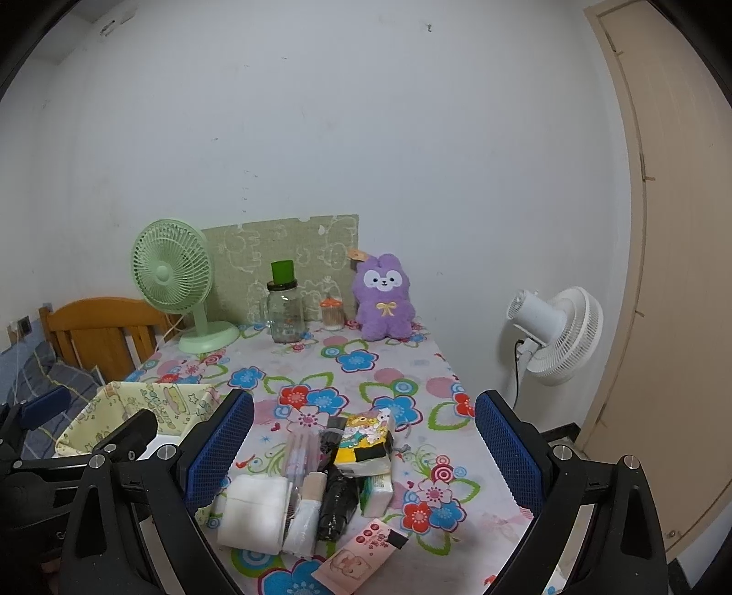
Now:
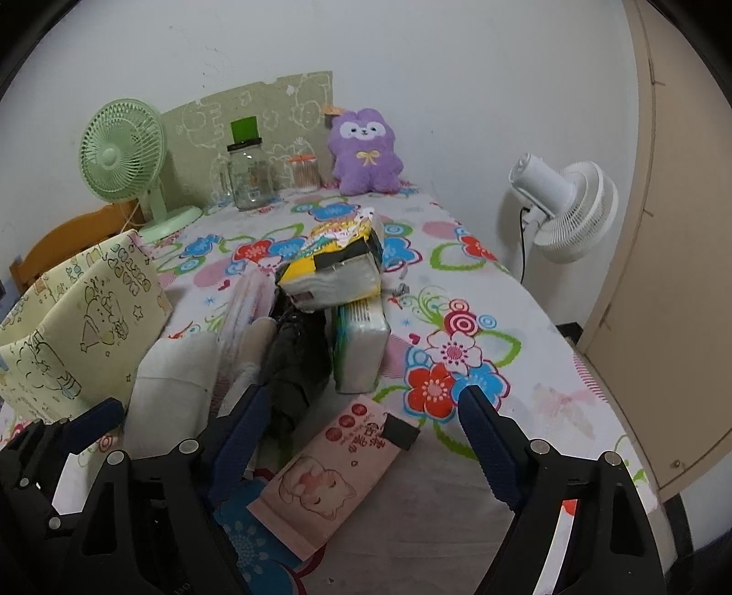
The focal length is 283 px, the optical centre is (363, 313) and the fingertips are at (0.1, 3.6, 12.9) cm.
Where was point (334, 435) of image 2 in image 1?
[360, 540]
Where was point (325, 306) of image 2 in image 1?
[359, 475]
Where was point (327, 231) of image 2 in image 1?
[360, 427]
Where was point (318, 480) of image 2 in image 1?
[351, 561]
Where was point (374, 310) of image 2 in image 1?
[386, 479]
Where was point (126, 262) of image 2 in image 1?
[210, 414]
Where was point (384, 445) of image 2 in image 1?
[388, 545]
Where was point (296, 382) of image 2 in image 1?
[342, 515]
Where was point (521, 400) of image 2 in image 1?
[472, 522]
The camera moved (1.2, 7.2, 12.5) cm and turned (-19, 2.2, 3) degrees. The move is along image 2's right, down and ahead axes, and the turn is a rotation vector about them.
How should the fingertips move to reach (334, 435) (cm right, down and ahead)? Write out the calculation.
Same point in image 1: (360, 540)
Lens distortion: too large to triangulate
Depth by eye: about 13.6 cm
Right of the camera: about -1.5 cm
Down from the camera: about 6.3 cm
From the fingertips = (right, down, depth) - fingertips = (-1.5, 6.3, 13.6) - (0.1, 3.6, 12.9) = (-1.6, 2.7, 0.7) cm
If I closed now, would that point be between the fingertips? no
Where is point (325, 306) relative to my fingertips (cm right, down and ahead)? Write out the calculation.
Same point in image 1: (359, 475)
Lens distortion: too large to triangulate
Depth by eye: about 14.6 cm
Right of the camera = (x - centre x) * depth / focal length = (325 - 363) * 14.6 / 283 = -2.0 cm
Down from the camera = (y - centre y) * depth / focal length = (306 - 313) * 14.6 / 283 = -0.4 cm
From the fingertips = (right, down, depth) - fingertips = (-2.0, -0.4, 14.6) - (0.1, 3.6, 12.9) = (-2.1, -4.0, 1.7) cm
If I closed now, would that point be between the fingertips? no
